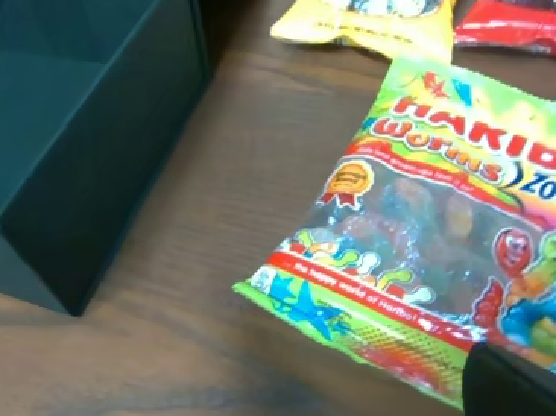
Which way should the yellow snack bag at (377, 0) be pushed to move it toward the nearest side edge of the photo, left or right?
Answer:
right
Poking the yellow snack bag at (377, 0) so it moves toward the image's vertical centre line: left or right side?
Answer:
right
